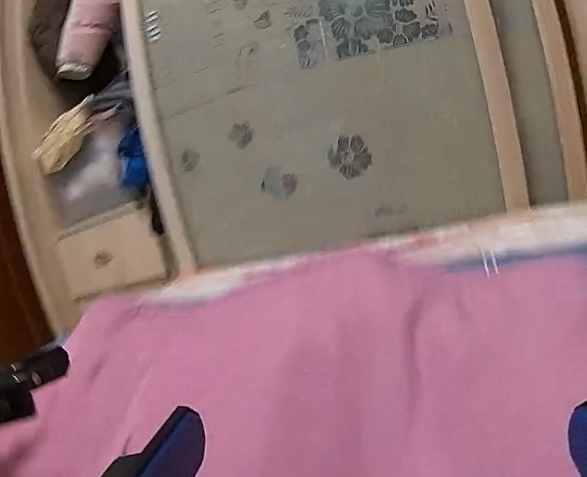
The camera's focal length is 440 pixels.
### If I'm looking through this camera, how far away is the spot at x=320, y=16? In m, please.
Roughly 0.875 m from the viewpoint.

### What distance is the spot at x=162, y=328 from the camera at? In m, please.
Its depth is about 0.419 m.

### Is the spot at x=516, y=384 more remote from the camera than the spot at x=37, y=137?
No

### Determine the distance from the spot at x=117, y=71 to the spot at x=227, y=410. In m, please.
The distance is about 1.279 m.

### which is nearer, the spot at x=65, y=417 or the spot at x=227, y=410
The spot at x=227, y=410 is closer to the camera.

